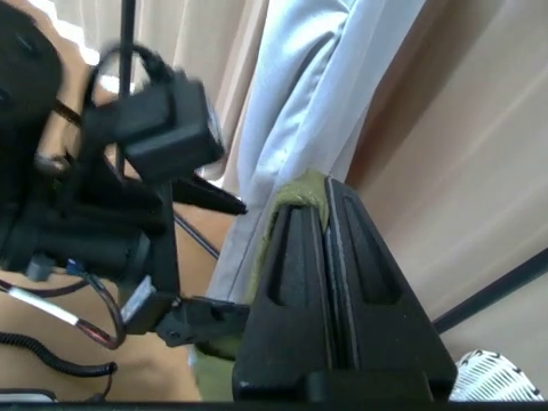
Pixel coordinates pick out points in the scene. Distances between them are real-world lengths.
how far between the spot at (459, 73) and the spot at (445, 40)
2.1 in
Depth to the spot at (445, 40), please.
20.9 in
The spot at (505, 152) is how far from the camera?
22.4 in
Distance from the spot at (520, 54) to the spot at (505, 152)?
5.9 in
